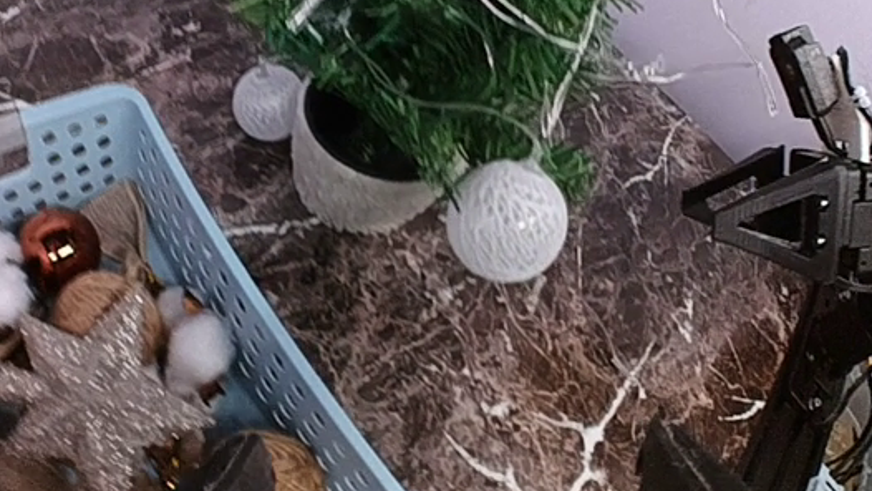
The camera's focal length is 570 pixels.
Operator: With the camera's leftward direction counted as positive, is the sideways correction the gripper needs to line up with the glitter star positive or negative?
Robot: positive
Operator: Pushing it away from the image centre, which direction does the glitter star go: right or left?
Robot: left
